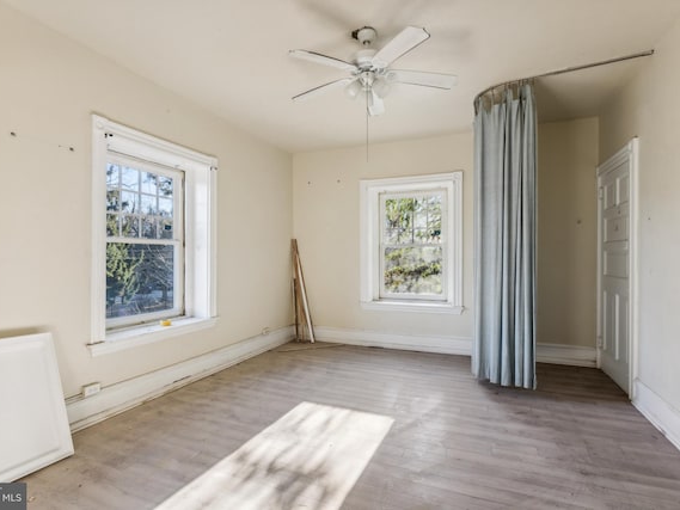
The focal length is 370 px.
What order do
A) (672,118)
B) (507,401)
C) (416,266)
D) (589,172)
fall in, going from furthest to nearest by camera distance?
(416,266), (589,172), (507,401), (672,118)

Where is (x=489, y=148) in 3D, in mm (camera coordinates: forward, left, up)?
(3250, -1296, 927)

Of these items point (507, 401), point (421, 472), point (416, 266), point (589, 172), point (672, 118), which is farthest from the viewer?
point (416, 266)

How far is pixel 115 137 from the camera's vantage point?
8.92 ft

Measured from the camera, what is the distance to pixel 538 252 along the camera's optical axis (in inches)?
163

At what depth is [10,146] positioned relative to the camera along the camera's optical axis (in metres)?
2.08

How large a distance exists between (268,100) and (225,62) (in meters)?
0.69

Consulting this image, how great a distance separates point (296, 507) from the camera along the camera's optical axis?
1695mm

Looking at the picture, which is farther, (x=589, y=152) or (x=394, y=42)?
(x=589, y=152)

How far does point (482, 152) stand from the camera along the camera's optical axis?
330 centimetres

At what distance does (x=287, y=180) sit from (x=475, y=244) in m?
2.73

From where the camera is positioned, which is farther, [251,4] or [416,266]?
[416,266]

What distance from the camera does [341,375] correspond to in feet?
11.7

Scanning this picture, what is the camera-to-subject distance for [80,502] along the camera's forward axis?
66.1 inches

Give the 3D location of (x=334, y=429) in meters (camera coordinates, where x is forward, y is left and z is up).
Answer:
(2.47, 0.04, -1.17)

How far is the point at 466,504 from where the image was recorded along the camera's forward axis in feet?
5.68

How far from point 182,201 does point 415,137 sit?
2.79 m

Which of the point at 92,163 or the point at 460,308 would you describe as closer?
the point at 92,163

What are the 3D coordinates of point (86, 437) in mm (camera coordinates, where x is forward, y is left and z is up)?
(2271, 1612, -1161)

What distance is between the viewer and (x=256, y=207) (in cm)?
437

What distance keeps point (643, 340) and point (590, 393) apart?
2.03 feet

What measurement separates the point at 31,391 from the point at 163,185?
198cm

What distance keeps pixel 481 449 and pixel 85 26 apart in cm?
359
